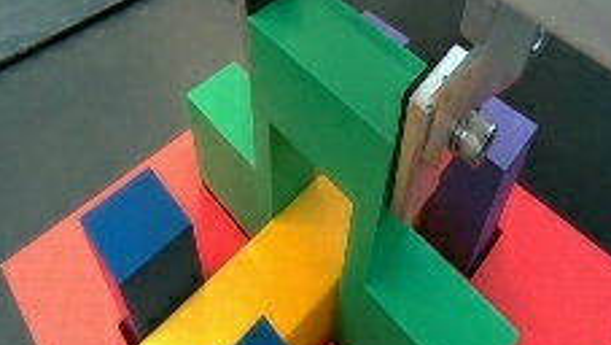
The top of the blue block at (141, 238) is 0.108 m above the table.
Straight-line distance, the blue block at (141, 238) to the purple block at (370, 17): 0.145 m.
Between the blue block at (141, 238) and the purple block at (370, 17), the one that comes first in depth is the blue block.
